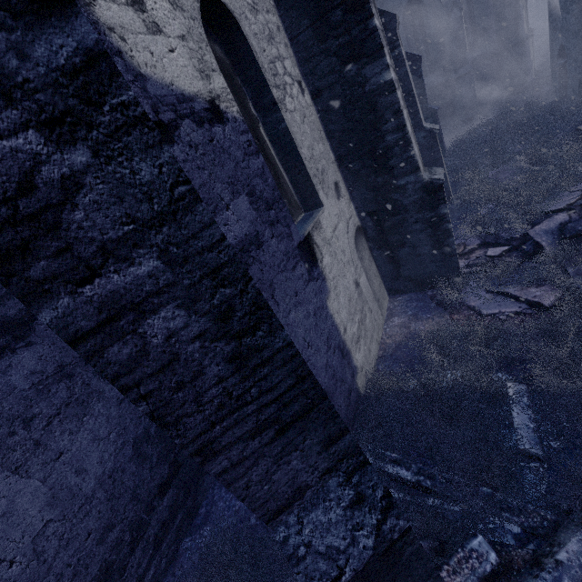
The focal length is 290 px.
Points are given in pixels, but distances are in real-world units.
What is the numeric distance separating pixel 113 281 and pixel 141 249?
137 millimetres

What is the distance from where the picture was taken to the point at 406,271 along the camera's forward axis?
19.9ft

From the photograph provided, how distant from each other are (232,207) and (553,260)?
5.24m

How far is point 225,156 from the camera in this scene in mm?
2752

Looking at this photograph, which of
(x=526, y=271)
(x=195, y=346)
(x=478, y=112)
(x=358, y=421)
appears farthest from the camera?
(x=478, y=112)

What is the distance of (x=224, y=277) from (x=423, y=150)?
9.21 metres

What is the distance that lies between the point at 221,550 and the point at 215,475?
10.9ft

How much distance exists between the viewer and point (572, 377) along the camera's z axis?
335cm

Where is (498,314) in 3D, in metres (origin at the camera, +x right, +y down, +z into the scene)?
(3.39, 0.38, 4.75)

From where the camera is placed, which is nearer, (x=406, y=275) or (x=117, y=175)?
(x=117, y=175)

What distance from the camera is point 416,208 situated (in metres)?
5.24

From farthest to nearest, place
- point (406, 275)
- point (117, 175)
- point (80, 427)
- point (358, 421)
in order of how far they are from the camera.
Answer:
point (406, 275) → point (358, 421) → point (80, 427) → point (117, 175)

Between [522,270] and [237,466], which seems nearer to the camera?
[237,466]

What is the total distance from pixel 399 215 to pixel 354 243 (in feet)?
3.45

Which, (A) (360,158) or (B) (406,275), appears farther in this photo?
(B) (406,275)

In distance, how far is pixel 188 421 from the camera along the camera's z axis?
116 centimetres

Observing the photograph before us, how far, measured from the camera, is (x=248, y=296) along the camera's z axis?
113 cm

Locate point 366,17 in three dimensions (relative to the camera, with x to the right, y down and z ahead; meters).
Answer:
(1.02, -3.70, 3.94)

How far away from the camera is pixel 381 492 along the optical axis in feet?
4.94

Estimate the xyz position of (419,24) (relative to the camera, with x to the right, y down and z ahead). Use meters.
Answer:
(6.75, -14.00, 15.27)

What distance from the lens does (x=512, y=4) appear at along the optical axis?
1405cm

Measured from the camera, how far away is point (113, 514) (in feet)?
11.6

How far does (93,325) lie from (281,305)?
2.23 m
